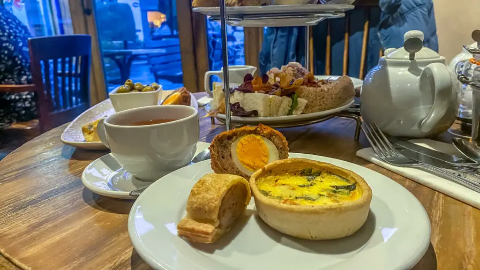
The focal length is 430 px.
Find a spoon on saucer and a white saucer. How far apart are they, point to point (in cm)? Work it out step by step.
Spoon on saucer: pixel (194, 160), depth ≈ 51.6 cm
White saucer: pixel (115, 176), depth ≈ 48.7 cm
Gap across the image ≈ 8.7 cm
Depth gap = 51.6 − 48.7 = 2.9 cm
Total distance = √(gap across the image² + depth gap²) = √(8.7² + 2.9²) = 9.2 cm
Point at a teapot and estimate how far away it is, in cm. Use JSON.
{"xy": [411, 91], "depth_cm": 54.8}
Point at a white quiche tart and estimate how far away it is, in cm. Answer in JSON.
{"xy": [311, 198], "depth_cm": 37.1}
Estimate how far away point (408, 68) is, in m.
0.561
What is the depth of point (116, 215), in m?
0.415
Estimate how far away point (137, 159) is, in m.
0.458
